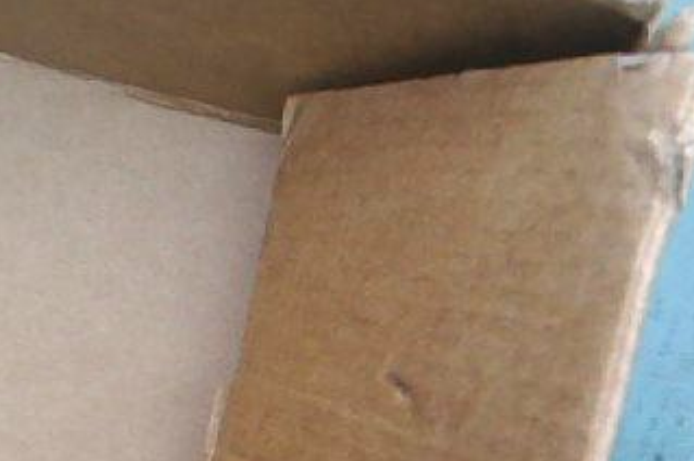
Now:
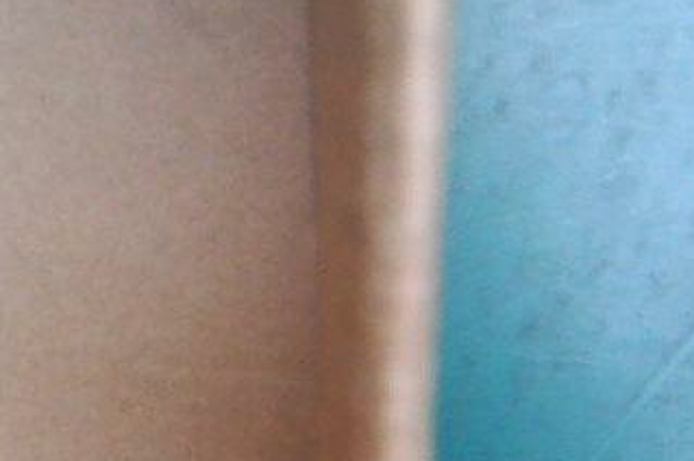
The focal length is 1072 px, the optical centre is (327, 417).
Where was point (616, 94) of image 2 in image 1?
hidden
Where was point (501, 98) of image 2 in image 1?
hidden
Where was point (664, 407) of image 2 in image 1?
out of view
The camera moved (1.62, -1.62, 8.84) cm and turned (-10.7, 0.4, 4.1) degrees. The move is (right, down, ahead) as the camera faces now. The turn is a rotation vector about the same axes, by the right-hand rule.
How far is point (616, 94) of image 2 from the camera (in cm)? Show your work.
Match in image 1: hidden, so can't triangulate
Depth by eye ≈ 15.1 cm
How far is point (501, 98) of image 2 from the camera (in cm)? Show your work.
Match in image 1: hidden, so can't triangulate
Depth by eye ≈ 15.2 cm
